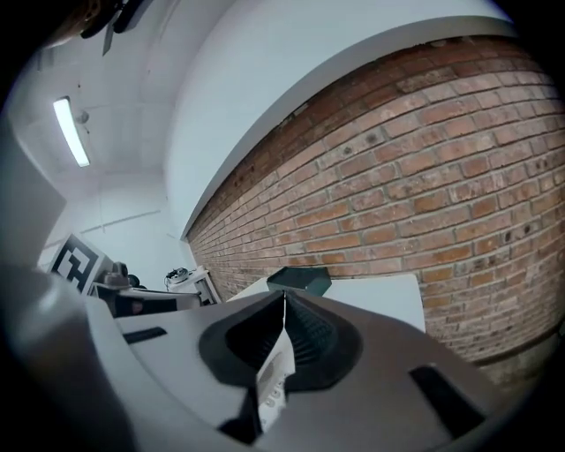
1. Tell me how far into the scene the spot at pixel [180, 197] sits, measured from the camera. Reply in plain English.
Somewhere near 137.5 centimeters.
2. What's the distance to the spot at pixel [230, 149] from the camera position? Reply in plain English.
Somewhere near 53.3 centimeters.
3. how far away is the spot at pixel [243, 184] from the camera in this shot
Reply in plain English.
About 76.4 centimeters from the camera.
4. I need to know: is the spot at pixel [228, 131] over 30 centimeters from the camera?
Yes
5. the spot at pixel [298, 196] further from lens than the spot at pixel [374, 134]
Yes
